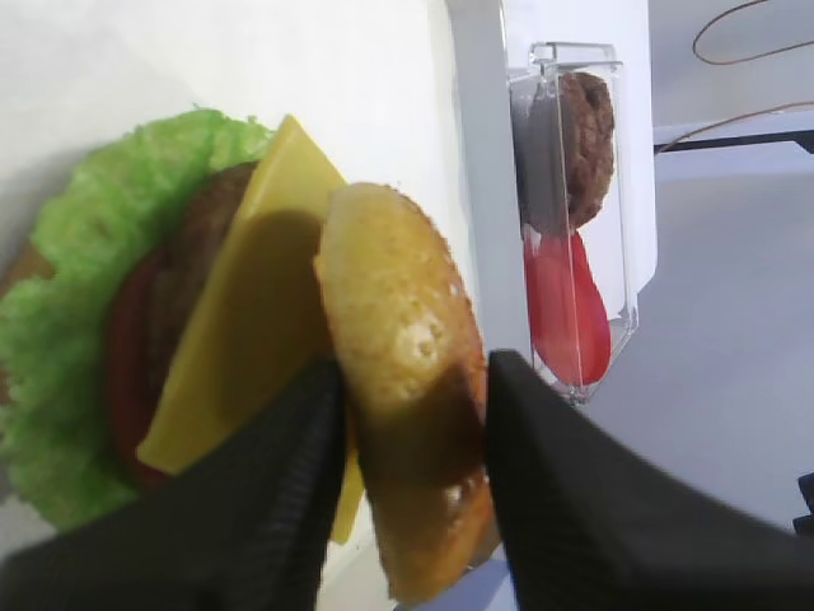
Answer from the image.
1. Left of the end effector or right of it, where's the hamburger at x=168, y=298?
left
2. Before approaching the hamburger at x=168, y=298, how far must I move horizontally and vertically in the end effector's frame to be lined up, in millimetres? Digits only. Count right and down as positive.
[-48, -21]
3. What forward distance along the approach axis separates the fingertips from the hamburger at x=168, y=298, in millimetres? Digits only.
11
